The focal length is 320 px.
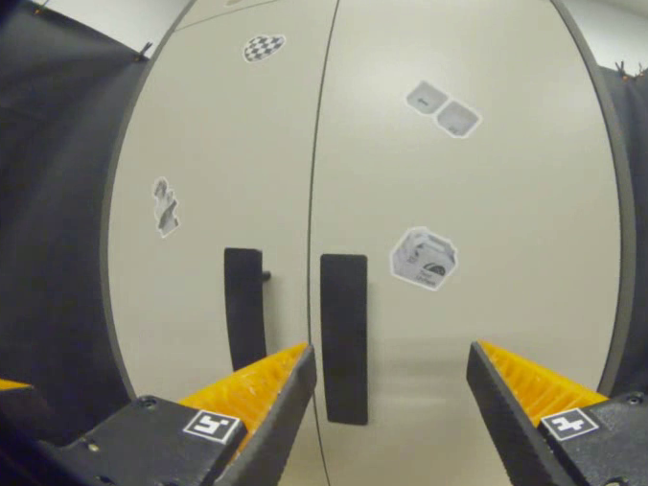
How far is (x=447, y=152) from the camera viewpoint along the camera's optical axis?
204 millimetres

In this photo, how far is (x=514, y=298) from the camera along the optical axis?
0.186 meters

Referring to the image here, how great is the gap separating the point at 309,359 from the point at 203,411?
0.074 m

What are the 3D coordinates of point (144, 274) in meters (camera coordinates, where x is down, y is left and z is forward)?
(0.038, 0.188, 0.277)

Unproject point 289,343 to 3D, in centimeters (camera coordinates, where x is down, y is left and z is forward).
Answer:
(9.1, 3.1, 23.5)

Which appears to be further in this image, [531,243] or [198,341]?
[198,341]

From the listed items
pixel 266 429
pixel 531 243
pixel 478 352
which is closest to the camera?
pixel 266 429

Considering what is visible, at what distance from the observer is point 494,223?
0.193 meters

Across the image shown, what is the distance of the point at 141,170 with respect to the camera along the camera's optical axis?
28.4 centimetres

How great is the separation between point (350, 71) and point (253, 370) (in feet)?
0.855

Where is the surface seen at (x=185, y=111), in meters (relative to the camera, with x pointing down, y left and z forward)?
(-0.151, 0.155, 0.275)

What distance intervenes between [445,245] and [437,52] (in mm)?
195

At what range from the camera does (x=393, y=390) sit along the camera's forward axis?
0.210 m

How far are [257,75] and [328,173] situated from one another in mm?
147

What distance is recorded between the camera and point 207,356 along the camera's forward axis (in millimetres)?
257

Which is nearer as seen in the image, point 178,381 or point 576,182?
point 576,182

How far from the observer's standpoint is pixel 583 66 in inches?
6.41

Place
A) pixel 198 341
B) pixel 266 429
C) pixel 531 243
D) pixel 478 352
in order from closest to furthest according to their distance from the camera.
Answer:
1. pixel 266 429
2. pixel 478 352
3. pixel 531 243
4. pixel 198 341

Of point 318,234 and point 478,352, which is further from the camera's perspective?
point 318,234

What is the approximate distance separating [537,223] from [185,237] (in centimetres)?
29.3

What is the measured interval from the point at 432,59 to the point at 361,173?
0.136m

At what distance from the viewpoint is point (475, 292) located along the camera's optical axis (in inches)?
7.69

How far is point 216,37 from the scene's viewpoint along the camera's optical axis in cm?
28.0
